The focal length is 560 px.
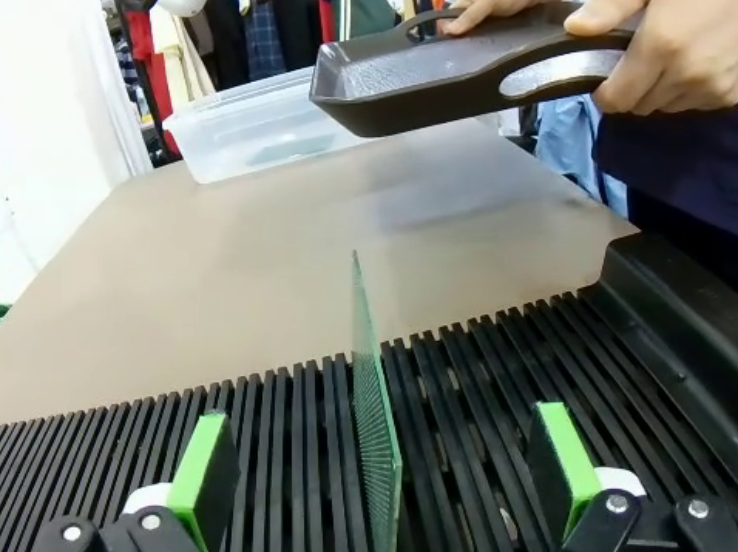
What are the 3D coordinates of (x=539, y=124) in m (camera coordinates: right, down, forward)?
(0.612, -0.543, 1.884)

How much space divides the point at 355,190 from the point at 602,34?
1.163 feet

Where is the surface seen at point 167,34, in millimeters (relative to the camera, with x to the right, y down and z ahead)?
(-689, -819, 1690)

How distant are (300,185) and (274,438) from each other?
1.458ft

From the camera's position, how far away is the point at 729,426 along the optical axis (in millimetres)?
180

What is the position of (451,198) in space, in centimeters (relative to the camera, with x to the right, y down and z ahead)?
(7.6, -7.1, 50.4)

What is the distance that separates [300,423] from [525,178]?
35.3 centimetres

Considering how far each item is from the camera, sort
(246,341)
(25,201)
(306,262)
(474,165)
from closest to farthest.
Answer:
(246,341) < (306,262) < (474,165) < (25,201)

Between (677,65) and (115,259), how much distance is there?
0.556 meters

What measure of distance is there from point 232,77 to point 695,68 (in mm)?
1848

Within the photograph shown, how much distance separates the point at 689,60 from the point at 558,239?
0.577 ft

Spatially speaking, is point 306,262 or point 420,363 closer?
point 420,363

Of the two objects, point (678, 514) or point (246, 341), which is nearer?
point (678, 514)

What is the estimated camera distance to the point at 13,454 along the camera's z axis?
0.857 ft

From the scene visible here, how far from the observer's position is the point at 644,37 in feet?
0.774

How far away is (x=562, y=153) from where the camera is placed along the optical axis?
181.4cm

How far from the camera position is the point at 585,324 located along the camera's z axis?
10.64 inches

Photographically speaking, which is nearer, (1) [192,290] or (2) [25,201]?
(1) [192,290]

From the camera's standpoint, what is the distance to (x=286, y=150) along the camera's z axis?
73.9cm

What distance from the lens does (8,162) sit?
168.9 cm

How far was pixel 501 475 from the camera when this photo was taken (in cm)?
19.8

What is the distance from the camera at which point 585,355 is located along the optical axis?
0.811 feet

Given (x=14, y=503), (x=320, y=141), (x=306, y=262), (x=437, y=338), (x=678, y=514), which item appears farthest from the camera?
(x=320, y=141)
